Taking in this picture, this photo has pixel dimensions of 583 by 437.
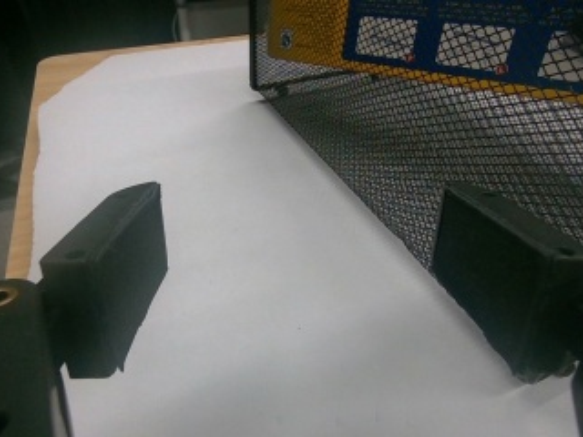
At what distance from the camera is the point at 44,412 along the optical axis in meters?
0.047

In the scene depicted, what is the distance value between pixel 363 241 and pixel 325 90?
0.671 feet

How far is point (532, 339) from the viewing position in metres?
0.081

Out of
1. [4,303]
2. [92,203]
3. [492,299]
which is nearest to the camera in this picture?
[4,303]

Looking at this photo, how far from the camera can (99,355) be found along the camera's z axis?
75 mm

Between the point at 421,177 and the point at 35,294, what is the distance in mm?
262

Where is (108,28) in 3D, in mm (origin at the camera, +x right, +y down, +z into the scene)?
(-706, -734, 1486)

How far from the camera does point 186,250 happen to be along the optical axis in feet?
0.739

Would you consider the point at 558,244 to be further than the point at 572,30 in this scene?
No

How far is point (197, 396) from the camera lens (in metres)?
0.164

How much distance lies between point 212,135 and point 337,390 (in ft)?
0.736

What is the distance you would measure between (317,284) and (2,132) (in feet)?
5.483

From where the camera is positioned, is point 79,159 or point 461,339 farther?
point 79,159

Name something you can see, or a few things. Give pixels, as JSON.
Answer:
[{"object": "mesh wall", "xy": [436, 144]}]

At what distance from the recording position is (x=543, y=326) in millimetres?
80

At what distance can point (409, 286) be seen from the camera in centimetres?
21.4

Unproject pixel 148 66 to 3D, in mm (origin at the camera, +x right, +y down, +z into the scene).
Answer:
(-157, -166, 425)

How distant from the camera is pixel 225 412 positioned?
159mm
